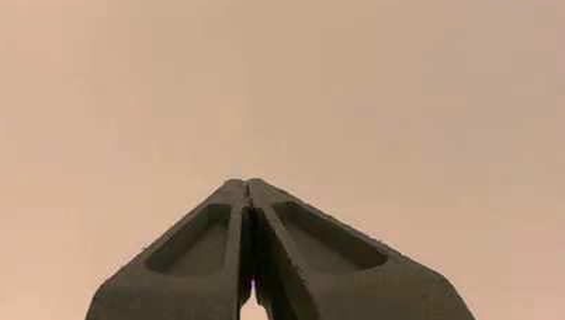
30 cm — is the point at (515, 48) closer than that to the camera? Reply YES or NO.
NO.
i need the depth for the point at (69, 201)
Approximately 55.4 cm.
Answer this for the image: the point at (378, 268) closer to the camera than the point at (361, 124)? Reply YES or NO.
YES.
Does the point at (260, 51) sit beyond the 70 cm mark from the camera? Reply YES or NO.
NO.
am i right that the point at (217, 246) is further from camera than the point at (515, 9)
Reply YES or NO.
NO.
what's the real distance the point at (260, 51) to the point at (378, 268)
Approximately 43.9 cm.
